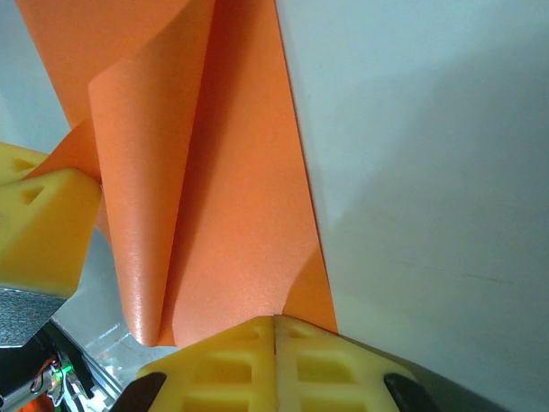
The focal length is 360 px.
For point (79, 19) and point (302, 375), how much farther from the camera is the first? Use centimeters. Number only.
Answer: 2.8
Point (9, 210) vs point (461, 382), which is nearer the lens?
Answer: point (461, 382)
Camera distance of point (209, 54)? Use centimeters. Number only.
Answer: 7.0
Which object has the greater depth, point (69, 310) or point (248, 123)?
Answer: point (69, 310)
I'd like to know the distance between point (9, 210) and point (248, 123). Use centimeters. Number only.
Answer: 7.3
